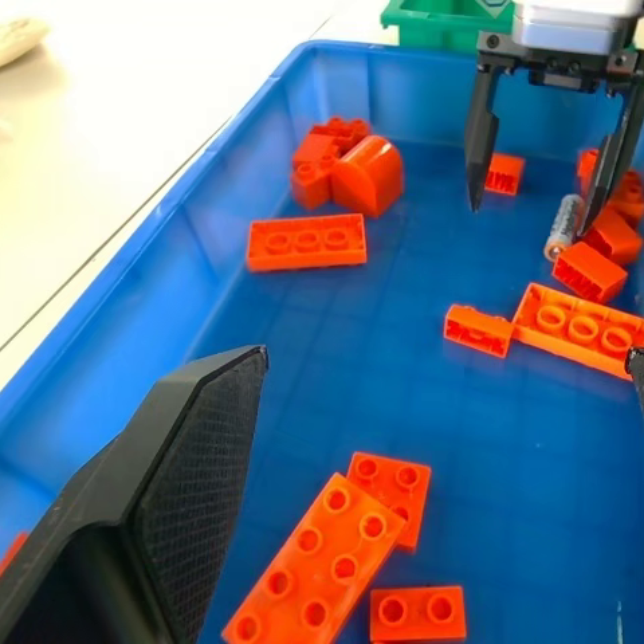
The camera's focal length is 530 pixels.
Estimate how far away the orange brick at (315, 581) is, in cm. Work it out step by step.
True span ~ 2.9 cm
Edge pixels: (278, 554), (353, 608)
Span in the image = sqrt((353 - 278)**2 + (608 - 554)**2) = 92 px
Depth = focal length * true span / span in the image = 530 * 2.9 / 92 = 16.7 cm
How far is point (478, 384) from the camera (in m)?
0.228
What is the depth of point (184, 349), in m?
0.237
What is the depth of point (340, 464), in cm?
20.7
